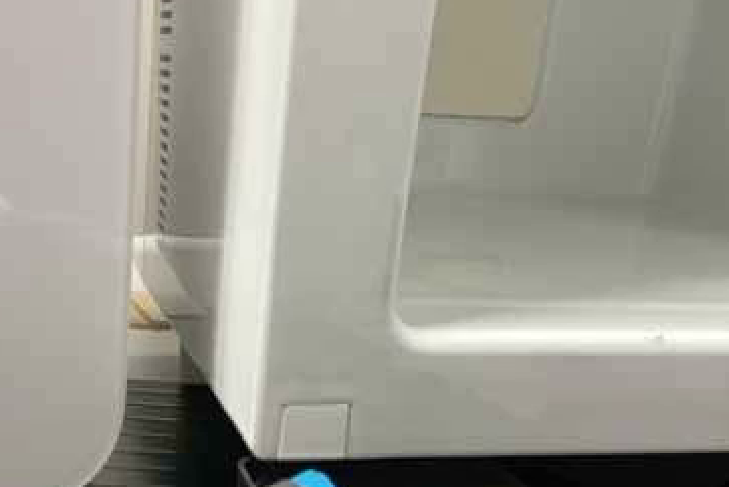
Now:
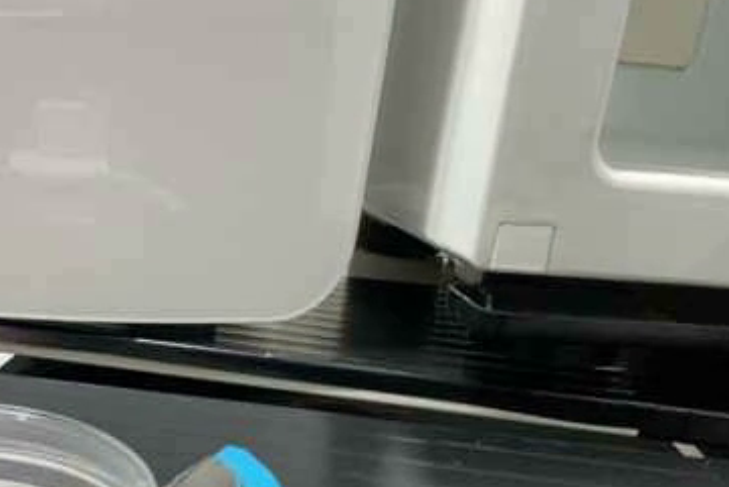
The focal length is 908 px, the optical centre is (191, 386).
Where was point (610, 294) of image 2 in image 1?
[426, 471]
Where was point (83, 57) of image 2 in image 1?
out of view
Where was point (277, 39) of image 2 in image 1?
out of view
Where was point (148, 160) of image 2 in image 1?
out of view
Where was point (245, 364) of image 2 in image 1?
out of view
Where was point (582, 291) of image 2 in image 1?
[392, 471]
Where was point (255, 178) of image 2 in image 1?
out of view
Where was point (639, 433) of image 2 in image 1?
out of view
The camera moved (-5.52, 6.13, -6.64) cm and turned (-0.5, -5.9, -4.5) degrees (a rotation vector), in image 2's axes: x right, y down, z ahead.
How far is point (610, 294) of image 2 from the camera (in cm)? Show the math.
Match in image 1: (426, 471)
Lens distortion: small
With the camera's turn undone = (426, 471) rotated by (0.5, 5.9, 4.5) degrees = (521, 488)
Shift in y = 488 - 294 = 194 px
Pixels from centre = 488 - 386 = 102 px
Depth = (focal length * move down - pixels from centre * move ahead) / shift = (908 * 6.13 - 102 * (-6.64)) / 194 = (5566.04 - (-677.28)) / 194 = 6243.32 / 194 = 32.2 cm
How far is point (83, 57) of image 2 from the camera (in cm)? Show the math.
Match in image 1: out of view, so can't triangulate
Estimated depth ≈ 32.0 cm
